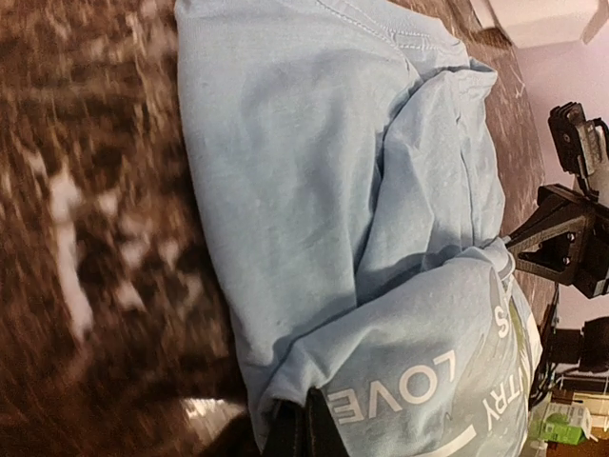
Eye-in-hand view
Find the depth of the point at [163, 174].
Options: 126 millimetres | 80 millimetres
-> 80 millimetres
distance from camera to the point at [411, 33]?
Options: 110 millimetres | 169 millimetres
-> 169 millimetres
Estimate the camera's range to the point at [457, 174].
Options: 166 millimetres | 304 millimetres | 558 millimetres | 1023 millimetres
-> 166 millimetres
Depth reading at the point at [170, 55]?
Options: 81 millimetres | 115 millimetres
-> 81 millimetres
